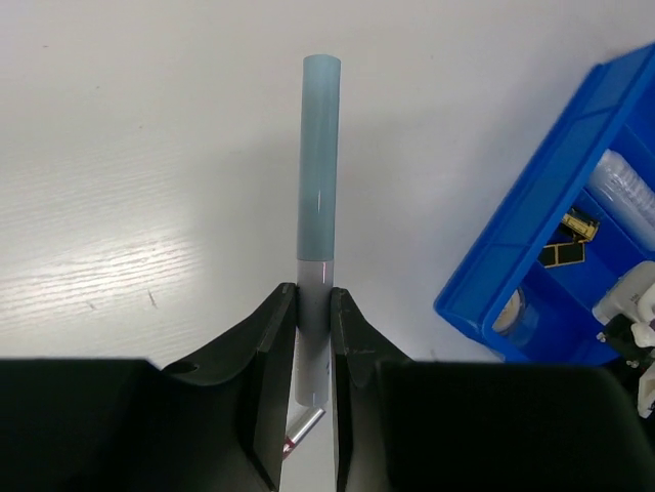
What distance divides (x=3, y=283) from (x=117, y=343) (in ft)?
0.308

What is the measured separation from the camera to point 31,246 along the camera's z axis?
1.007 ft

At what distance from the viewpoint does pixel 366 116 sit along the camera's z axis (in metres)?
0.375

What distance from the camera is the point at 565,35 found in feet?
1.413

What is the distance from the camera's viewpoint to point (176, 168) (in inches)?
13.08

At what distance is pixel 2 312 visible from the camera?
304mm

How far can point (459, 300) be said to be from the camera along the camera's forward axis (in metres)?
0.374

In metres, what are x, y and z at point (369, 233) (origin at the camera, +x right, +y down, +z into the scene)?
(0.040, -0.016, 0.383)

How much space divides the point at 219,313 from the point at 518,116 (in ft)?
1.183

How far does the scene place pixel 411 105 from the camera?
38.6 centimetres

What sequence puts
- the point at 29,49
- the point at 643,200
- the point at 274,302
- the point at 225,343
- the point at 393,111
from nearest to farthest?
the point at 225,343
the point at 274,302
the point at 29,49
the point at 393,111
the point at 643,200

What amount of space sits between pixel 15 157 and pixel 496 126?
430 mm

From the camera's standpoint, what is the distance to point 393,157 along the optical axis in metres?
0.385

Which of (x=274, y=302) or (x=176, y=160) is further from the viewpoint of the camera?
(x=176, y=160)

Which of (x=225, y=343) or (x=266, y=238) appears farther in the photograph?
(x=266, y=238)

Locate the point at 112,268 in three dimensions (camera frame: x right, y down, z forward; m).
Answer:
(-0.175, 0.015, 0.324)

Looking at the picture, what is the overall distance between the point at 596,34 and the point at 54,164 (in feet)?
1.819

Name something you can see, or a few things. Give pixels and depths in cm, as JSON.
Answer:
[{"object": "blue tray", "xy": [532, 236], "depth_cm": 34.1}, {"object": "slim blue-grey pencil", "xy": [318, 154], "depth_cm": 13.4}]
